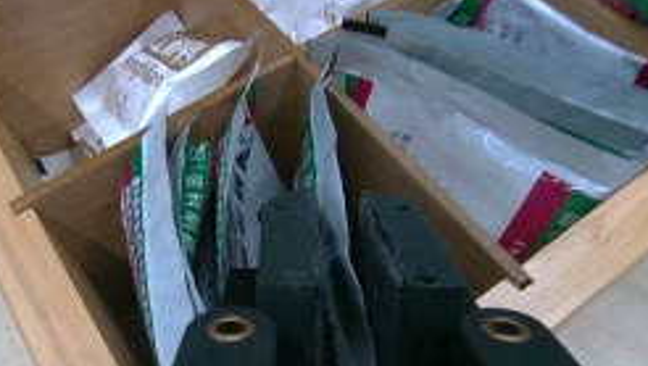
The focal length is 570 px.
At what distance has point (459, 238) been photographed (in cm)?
11.4

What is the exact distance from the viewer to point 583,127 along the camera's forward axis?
4.93 inches

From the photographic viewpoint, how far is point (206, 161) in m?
0.12

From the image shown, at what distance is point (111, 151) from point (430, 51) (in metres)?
0.07

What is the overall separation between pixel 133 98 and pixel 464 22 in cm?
9.2

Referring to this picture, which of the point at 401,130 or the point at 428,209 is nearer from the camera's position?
the point at 428,209

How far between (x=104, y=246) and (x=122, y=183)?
2.3 cm

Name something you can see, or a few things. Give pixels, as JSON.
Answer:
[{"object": "sachet", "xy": [325, 183]}]

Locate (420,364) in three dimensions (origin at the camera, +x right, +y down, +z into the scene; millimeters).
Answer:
(12, 23, 74)

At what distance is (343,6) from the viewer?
0.15 meters

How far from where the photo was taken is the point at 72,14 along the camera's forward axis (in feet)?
0.55

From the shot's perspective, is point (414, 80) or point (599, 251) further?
point (414, 80)

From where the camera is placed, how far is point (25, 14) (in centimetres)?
15.9

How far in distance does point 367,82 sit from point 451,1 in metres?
0.03

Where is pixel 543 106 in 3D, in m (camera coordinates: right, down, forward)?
(0.047, -0.016, 0.126)

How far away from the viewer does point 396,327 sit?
7.3 centimetres

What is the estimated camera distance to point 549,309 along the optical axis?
0.10m
